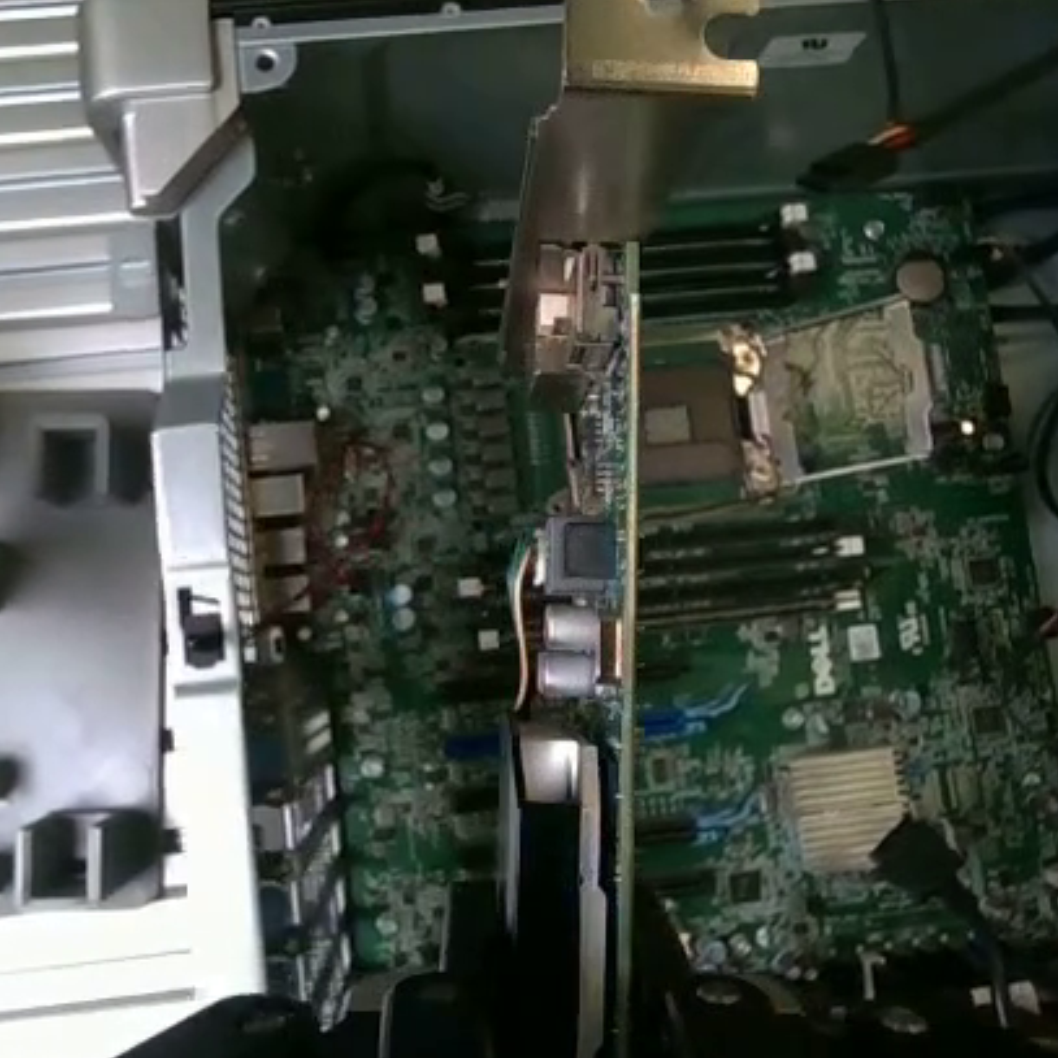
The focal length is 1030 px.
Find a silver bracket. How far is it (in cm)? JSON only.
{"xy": [157, 61], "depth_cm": 26.2}
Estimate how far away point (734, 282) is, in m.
0.41
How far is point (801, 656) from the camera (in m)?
0.40
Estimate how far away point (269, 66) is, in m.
0.27
